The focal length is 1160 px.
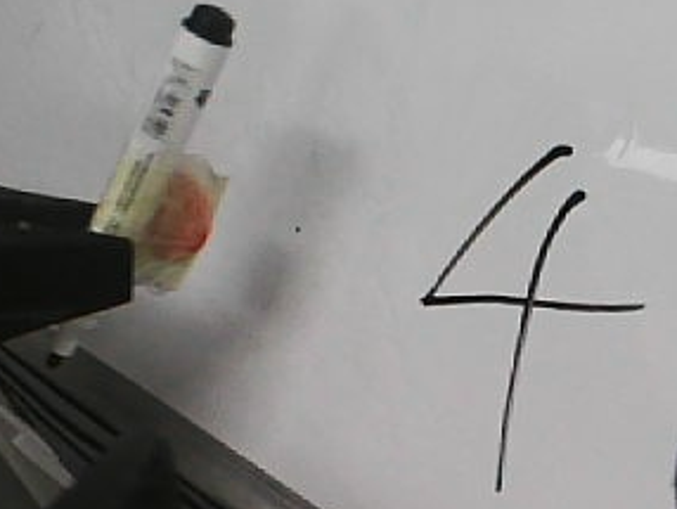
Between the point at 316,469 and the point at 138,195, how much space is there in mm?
121

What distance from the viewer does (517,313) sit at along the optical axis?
344 millimetres

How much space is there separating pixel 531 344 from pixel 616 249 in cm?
4.1

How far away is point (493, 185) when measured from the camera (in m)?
0.350

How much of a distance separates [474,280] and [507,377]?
0.103 feet

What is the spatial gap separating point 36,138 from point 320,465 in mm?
229

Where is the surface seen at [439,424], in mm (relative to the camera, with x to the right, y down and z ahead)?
(32, 54, 368)

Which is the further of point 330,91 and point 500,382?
point 330,91

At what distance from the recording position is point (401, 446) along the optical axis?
0.380m

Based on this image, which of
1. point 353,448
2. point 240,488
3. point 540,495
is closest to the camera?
point 540,495

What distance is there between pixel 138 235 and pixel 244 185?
87mm

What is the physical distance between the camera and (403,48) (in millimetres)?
377

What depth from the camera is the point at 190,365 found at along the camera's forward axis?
1.518ft

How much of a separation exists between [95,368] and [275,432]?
0.117 m

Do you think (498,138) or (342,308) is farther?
(342,308)

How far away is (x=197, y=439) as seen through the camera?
0.458m

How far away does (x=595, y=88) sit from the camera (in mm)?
323

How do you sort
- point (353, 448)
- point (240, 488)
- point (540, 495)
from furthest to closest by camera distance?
point (240, 488), point (353, 448), point (540, 495)

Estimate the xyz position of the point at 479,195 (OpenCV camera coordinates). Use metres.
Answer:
(0.043, -0.018, 0.354)

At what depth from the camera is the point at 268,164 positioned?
0.427 m

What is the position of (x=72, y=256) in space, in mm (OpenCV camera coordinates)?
(-75, 0, 336)

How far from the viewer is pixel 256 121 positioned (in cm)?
43.2
